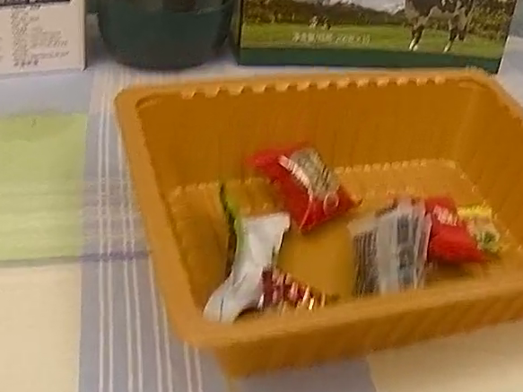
If the red candy seen at (300, 174) and the orange tray seen at (429, 134) were each packed in a box cut exactly to size, which box would the orange tray seen at (429, 134) go into, the smaller box or the bigger box?
(A) the bigger box (B) the smaller box
(A)
If the length of the orange tray seen at (429, 134) is found by multiplying the length of the red candy seen at (300, 174) by some factor, would a factor smaller than 1 be wrong?
(A) no (B) yes
(B)
